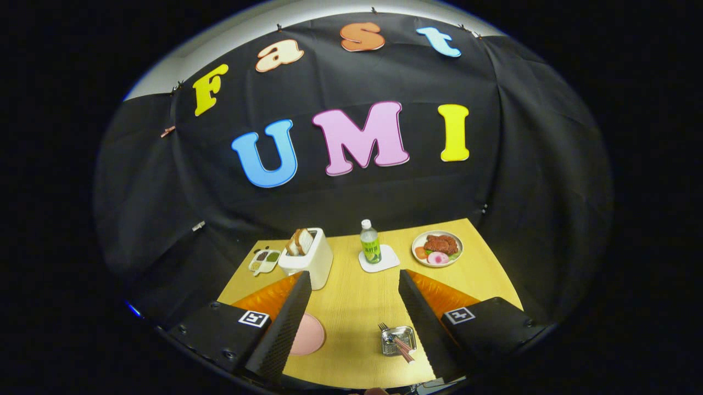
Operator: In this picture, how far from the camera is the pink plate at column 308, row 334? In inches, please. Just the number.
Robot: 15.2
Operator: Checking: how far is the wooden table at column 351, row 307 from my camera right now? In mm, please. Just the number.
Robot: 485
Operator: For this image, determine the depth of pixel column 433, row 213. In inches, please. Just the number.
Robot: 34.9
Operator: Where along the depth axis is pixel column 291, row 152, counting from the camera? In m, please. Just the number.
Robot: 0.732
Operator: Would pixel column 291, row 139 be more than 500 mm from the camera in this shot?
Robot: yes
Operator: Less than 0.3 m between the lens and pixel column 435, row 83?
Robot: no
